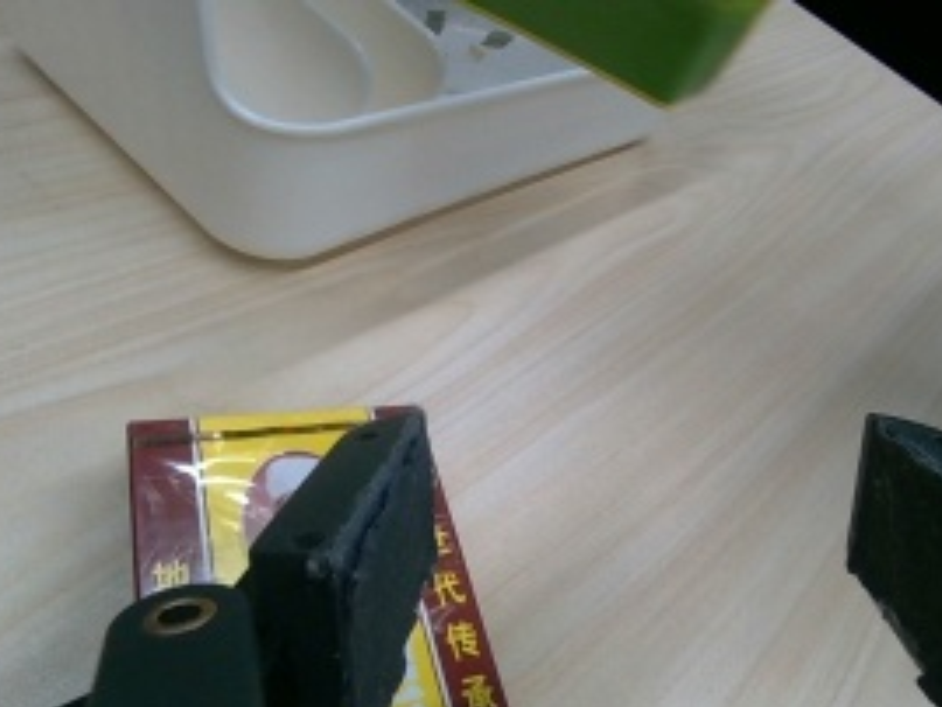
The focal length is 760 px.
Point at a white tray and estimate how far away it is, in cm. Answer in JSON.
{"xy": [344, 166], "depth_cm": 19.4}
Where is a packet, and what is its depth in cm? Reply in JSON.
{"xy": [239, 509], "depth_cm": 14.6}
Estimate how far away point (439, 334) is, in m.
0.226
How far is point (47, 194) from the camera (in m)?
0.205
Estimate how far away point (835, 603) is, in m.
0.217
